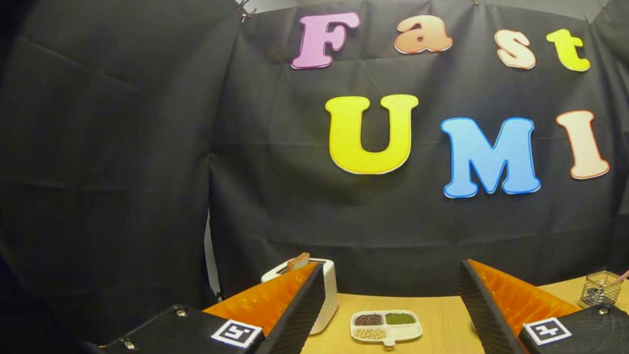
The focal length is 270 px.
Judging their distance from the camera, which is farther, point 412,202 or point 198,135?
point 198,135

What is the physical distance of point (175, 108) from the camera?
0.855 m

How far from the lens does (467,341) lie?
0.384 meters

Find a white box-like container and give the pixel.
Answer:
(330, 290)

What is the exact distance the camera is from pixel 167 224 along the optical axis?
0.801m

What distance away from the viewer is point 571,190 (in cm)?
60.2

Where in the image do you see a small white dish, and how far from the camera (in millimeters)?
(387, 326), 509 millimeters

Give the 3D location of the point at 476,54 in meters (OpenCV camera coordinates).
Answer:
(0.561, -0.519, 0.778)

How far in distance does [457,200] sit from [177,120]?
3.186ft

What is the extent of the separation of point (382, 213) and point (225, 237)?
0.565 m

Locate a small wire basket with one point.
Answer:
(600, 288)

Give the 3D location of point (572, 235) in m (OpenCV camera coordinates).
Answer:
(0.808, 0.251, 0.580)

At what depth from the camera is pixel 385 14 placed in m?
0.918

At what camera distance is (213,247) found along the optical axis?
966 mm

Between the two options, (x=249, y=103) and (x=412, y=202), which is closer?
(x=412, y=202)

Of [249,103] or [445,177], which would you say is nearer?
[445,177]

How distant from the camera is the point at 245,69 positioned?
1038 millimetres

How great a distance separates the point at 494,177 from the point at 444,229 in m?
0.245

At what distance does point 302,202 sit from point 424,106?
531 millimetres

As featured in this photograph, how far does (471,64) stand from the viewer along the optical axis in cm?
77.9
